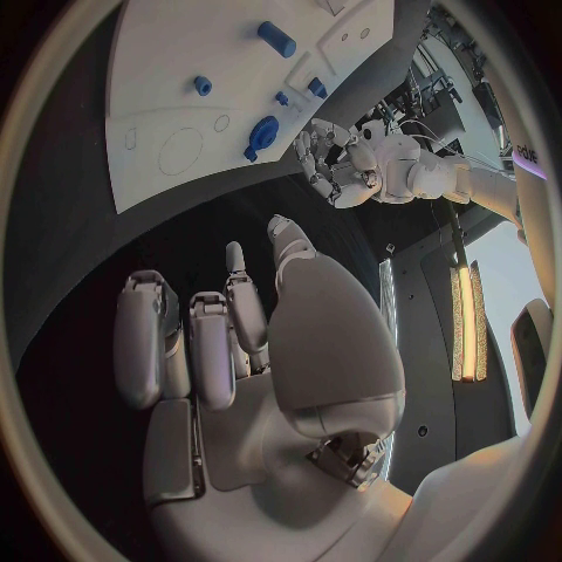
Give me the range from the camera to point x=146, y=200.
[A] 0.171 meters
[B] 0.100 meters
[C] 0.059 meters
A
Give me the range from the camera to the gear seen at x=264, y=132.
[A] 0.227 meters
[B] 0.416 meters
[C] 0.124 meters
A
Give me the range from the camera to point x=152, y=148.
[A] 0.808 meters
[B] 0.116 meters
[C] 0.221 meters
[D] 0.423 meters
B
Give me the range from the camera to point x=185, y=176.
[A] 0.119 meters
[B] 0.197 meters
B
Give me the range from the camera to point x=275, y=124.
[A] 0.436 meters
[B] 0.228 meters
B
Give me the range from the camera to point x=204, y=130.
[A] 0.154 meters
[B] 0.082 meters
A
